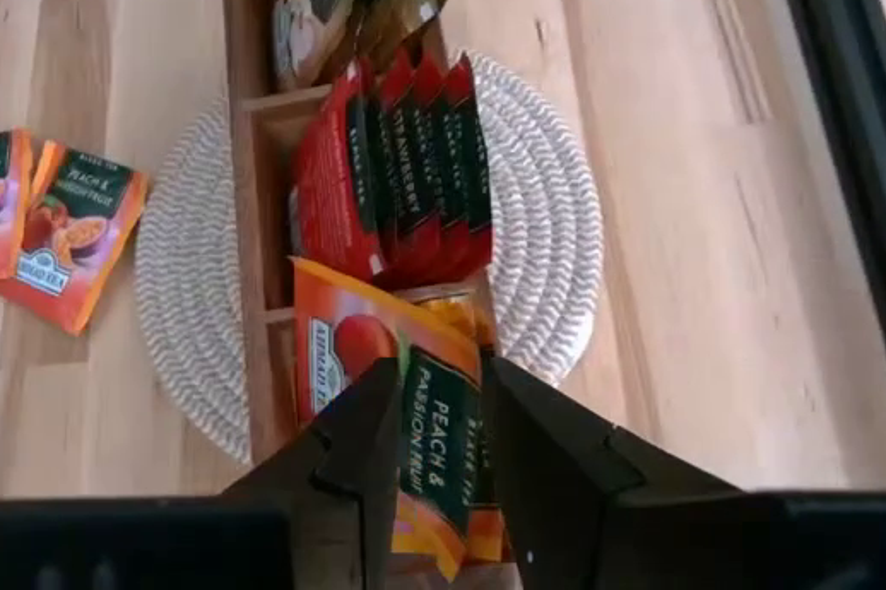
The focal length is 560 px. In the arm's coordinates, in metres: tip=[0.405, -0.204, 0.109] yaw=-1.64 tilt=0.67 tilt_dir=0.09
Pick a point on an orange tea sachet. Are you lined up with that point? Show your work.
Orange tea sachet: pixel (372, 341)
Where the gripper would land, going straight down: (454, 395)
Gap right in the picture ≈ -0.022 m
Gap up in the picture ≈ 0.015 m
Picture right, in the arm's axes = (cos(yaw), sin(yaw)) = (cos(-1.64), sin(-1.64)) = (-0.069, -0.998)
Picture up, in the arm's axes = (-sin(yaw), cos(yaw)) = (0.998, -0.069)
Move = gap right · picture right + gap up · picture up = -0.022 · (-0.069, -0.998) + 0.015 · (0.998, -0.069) = (0.016, 0.021) m
Goal = tip + move = (0.405, -0.204) + (0.016, 0.021) = (0.421, -0.183) m
Distance to move = √(0.016² + 0.021²) = 0.026 m
Lined up (within 0.02 m)? 0.026 ≥ 0.02, so no
